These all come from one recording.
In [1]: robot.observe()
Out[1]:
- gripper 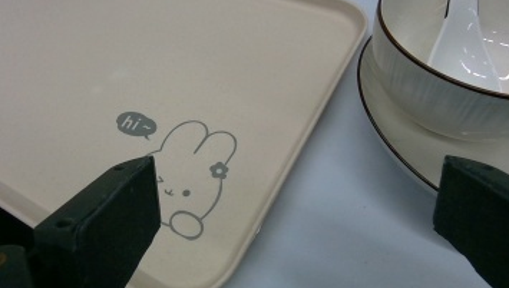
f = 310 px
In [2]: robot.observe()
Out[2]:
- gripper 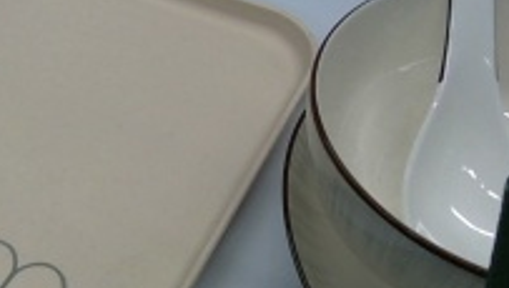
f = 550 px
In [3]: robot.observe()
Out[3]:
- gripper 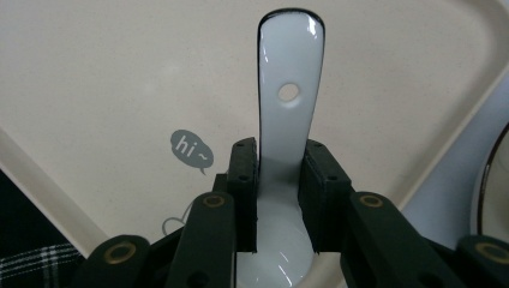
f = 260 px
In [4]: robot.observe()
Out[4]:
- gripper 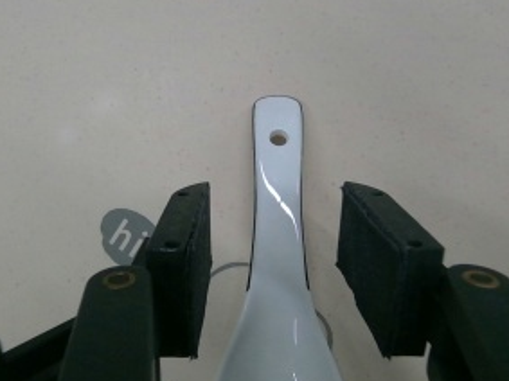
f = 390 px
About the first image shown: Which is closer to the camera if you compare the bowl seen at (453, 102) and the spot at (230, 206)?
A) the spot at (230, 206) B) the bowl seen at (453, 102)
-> B
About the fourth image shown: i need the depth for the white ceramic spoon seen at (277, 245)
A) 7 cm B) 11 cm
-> B
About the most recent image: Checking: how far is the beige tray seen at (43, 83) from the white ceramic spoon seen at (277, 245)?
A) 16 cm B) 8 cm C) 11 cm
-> C
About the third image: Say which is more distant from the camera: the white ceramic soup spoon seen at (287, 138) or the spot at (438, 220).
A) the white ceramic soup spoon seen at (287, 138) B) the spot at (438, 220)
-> B
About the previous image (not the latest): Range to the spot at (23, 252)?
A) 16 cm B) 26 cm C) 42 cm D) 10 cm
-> A
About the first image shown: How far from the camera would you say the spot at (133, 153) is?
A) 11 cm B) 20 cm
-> B
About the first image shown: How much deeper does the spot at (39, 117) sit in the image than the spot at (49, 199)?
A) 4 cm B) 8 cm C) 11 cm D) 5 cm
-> A
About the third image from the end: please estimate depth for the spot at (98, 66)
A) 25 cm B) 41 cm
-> A
